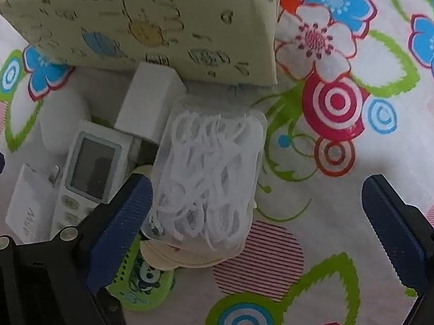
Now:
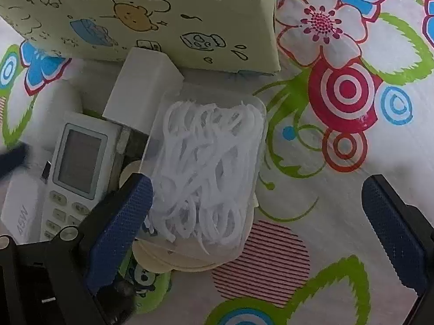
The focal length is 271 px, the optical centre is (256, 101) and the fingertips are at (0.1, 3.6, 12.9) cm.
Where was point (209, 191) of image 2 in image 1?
[216, 194]
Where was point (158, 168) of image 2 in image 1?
[167, 173]
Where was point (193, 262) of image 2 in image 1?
[197, 259]
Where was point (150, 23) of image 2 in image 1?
[162, 39]
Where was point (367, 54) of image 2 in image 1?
[355, 68]
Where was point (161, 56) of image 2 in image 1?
[170, 71]
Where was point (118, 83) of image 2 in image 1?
[129, 94]
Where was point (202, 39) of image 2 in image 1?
[209, 55]
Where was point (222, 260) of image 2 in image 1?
[224, 257]
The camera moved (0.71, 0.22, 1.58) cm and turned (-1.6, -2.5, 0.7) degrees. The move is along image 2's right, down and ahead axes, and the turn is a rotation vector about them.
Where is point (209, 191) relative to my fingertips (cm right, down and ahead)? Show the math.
Same point in image 1: (216, 194)
Lens distortion: small
With the camera's turn undone = (216, 194) rotated by (1.6, 2.5, -0.7) degrees = (229, 186)
Disparity in x = 229 − 209 = 20 px
Pixels from centre = 229 − 256 = -27 px
Depth = (focal length × move right − pixels from centre × move ahead) ÷ disparity = (271 × 0.71 − (-27) × 1.58) ÷ 20 = (192.41 − (-42.66)) ÷ 20 = 235.07 ÷ 20 = 11.8 cm
Right of the camera ≈ -2.1 cm
Down from the camera ≈ 4.1 cm
From the fingertips = (right, down, depth) − fingertips = (-2.1, 4.1, 11.8) − (0.1, 3.6, 12.9) = (-2.2, 0.5, -1.1) cm
Between the fingers? maybe
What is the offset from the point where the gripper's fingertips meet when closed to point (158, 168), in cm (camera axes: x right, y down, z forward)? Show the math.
Same point in image 1: (167, 173)
Lens distortion: small
With the camera's turn undone = (167, 173) rotated by (1.6, 2.5, -0.7) degrees = (181, 165)
Disparity in x = 181 − 158 = 23 px
Pixels from centre = 181 − 256 = -75 px
Depth = (focal length × move right − pixels from centre × move ahead) ÷ disparity = (271 × 0.71 − (-75) × 1.58) ÷ 23 = (192.41 − (-118.5)) ÷ 23 = 310.91 ÷ 23 = 13.5 cm
Right of the camera ≈ -5.2 cm
Down from the camera ≈ 3.5 cm
From the fingertips = (right, down, depth) − fingertips = (-5.2, 3.5, 13.5) − (0.1, 3.6, 12.9) = (-5.3, -0.1, 0.6) cm
Between the fingers? no
